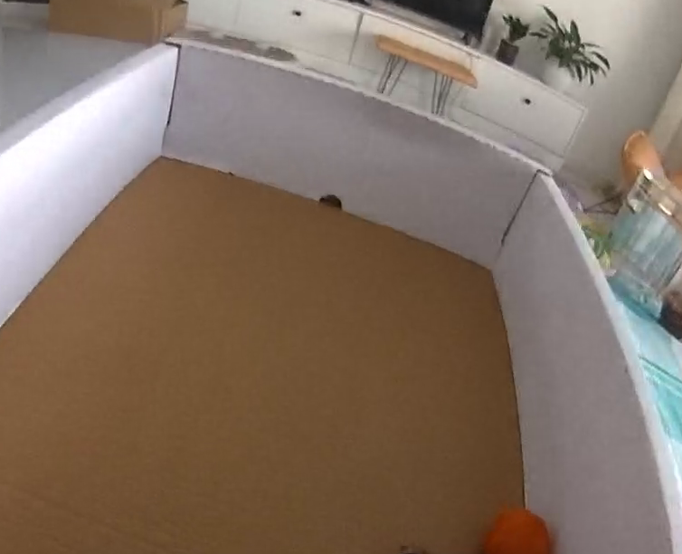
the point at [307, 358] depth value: 29 cm.
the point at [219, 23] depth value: 264 cm.
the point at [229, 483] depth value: 22 cm.
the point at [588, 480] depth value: 22 cm.
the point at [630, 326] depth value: 52 cm.
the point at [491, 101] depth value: 268 cm.
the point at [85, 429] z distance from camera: 21 cm.
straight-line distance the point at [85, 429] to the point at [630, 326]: 51 cm.
